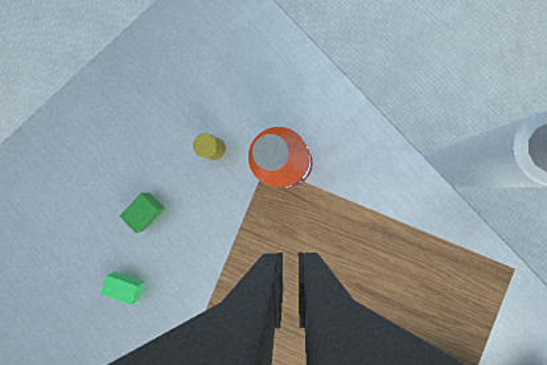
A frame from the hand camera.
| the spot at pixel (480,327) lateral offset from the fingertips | right by 9 in |
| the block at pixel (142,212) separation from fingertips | 16 in |
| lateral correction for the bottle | left |
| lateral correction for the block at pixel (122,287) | left |
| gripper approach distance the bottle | 8 in |
